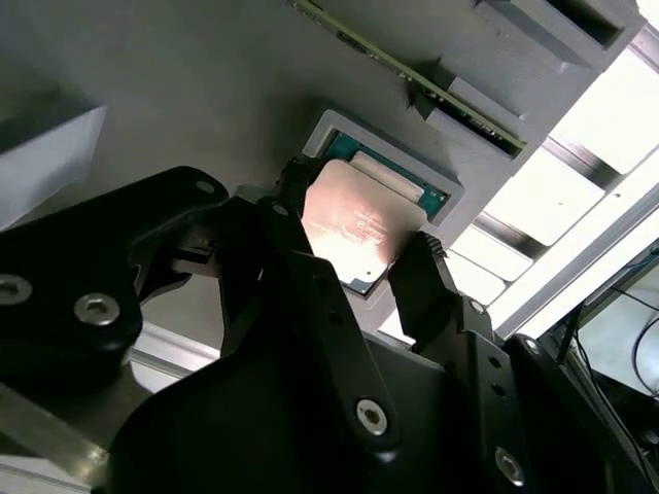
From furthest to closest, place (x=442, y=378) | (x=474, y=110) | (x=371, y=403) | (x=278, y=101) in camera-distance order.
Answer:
1. (x=278, y=101)
2. (x=474, y=110)
3. (x=442, y=378)
4. (x=371, y=403)

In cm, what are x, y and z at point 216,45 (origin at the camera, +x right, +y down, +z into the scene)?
(-3.6, -6.5, 13.2)

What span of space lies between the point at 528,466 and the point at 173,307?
16.5cm

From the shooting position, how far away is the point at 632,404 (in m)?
1.480

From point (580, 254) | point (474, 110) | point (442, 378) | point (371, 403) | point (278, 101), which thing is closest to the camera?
point (371, 403)

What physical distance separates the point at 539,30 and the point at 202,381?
12.3cm

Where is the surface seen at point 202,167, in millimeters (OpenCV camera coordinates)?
(-47, -29, 154)

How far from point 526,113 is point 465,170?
1.08 inches

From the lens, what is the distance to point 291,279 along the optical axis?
3.30 inches

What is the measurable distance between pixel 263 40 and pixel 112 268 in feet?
0.307

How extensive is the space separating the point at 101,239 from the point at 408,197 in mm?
100

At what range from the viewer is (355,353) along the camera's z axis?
73 millimetres

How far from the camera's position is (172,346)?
8.55 inches

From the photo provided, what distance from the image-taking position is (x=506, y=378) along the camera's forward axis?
0.291ft

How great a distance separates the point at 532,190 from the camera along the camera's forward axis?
0.165 m

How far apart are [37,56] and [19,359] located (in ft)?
0.408

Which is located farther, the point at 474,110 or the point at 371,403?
the point at 474,110

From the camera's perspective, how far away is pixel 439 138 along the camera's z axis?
0.476ft

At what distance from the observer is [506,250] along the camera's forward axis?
18.1cm

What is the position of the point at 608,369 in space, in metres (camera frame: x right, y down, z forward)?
(0.861, 0.384, 1.240)

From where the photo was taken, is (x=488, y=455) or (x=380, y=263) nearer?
(x=488, y=455)

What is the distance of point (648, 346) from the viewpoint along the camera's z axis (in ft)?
3.863

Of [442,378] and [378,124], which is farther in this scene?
[378,124]
